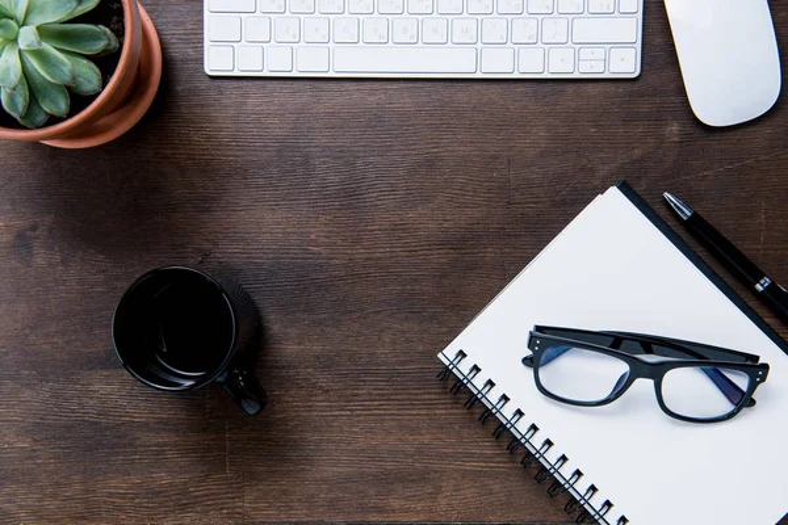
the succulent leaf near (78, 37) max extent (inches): 1.7
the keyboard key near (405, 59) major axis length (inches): 3.5
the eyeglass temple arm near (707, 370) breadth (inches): 0.4
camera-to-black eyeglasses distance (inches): 26.1
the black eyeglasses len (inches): 5.7
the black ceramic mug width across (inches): 3.0
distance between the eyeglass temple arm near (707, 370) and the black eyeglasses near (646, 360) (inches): 1.6
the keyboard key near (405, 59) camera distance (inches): 26.1
